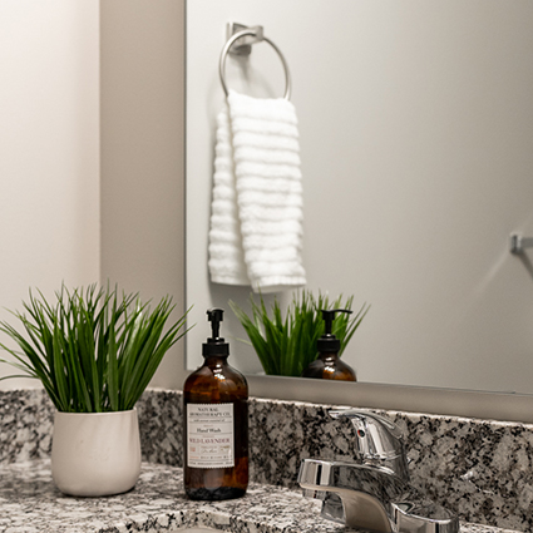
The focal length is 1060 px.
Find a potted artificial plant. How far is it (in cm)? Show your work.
Location: (90, 375)
Opposite edges: (82, 287), (102, 493)
Size in pixels = √((102 - 82)² + (493 - 287)²) = 207 px
Physical size ≈ 22.3 cm
Distance from the camera = focal length × physical size / size in pixels = 1060 × 22.3 / 207 = 114.2 cm
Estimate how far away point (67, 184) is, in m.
1.389
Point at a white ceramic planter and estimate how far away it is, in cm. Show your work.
Location: (95, 453)
Opposite edges: (50, 467), (137, 440)
Size in pixels = √((137 - 50)² + (467 - 440)²) = 91 px
Physical size ≈ 9.6 cm
Distance from the camera = focal length × physical size / size in pixels = 1060 × 9.6 / 91 = 111.8 cm
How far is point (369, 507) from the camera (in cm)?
98.2
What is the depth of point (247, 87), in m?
1.263
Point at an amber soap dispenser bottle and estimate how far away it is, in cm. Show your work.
Location: (217, 423)
Opposite edges: (215, 309), (218, 498)
Size in pixels = √((218 - 215)² + (498 - 309)²) = 189 px
Physical size ≈ 19.7 cm
Distance from the camera = focal length × physical size / size in pixels = 1060 × 19.7 / 189 = 110.5 cm
